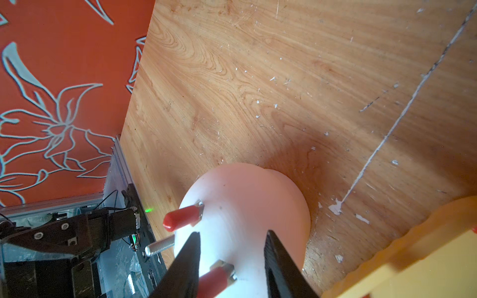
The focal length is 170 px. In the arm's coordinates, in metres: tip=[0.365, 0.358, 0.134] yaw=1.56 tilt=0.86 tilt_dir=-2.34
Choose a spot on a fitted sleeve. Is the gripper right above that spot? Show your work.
Fitted sleeve: at (214, 281)
Where the gripper would land: (255, 228)
Offset right in the picture ~ -0.009 m
Offset up in the picture ~ -0.020 m
Picture right, in the arm's axes = (cos(yaw), sin(yaw)) = (cos(1.56), sin(1.56)) = (0.011, 1.000)
Picture up, in the arm's axes = (-sin(yaw), cos(yaw)) = (-1.000, 0.011)
Move = offset right * picture right + offset up * picture up = -0.009 * (0.011, 1.000) + (-0.020) * (-1.000, 0.011) = (0.020, -0.009) m
Goal = tip + move = (0.365, 0.358) + (0.020, -0.009) = (0.385, 0.349) m
Distance to move = sqrt(0.020**2 + (-0.009)**2) = 0.022 m
Lined up (within 0.02 m)? 0.022 >= 0.02, so no
